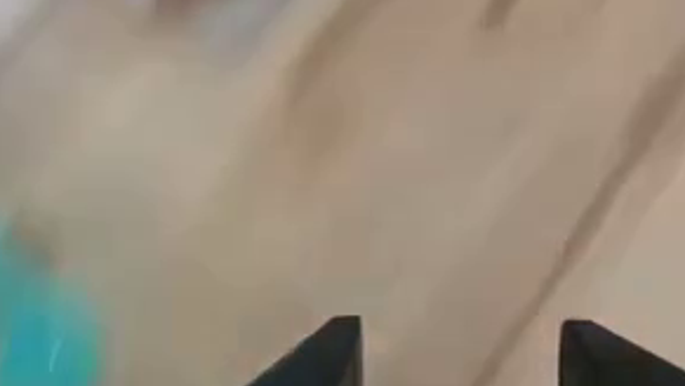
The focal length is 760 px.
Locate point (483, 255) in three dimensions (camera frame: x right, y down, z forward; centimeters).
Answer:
(4.7, 2.1, 25.1)

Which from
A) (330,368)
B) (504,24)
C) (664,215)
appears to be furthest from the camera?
(504,24)

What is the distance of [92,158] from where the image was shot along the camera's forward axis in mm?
280

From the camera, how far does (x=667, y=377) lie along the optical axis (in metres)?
0.083

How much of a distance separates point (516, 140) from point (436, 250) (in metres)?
0.047

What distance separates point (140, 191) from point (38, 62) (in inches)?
2.62

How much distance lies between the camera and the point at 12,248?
275 mm

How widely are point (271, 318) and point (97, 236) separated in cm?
6.9

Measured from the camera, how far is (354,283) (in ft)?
0.834

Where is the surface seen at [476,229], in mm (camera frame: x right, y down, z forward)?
(45, 12, 253)

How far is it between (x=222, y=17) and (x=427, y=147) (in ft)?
0.299

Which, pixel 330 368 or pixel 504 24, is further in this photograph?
pixel 504 24

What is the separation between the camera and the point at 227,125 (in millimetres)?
276

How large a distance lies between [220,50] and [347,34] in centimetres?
4.7

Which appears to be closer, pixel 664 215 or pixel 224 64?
pixel 664 215

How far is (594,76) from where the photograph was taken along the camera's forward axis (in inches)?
10.29

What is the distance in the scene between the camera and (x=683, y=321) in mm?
236

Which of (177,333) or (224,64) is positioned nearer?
(177,333)

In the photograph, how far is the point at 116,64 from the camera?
0.288 meters

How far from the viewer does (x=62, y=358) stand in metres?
0.261

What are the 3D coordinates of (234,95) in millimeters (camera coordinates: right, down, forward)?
(-38, -35, 279)

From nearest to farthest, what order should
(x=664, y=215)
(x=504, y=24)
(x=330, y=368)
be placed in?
1. (x=330, y=368)
2. (x=664, y=215)
3. (x=504, y=24)

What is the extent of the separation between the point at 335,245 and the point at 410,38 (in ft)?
0.261
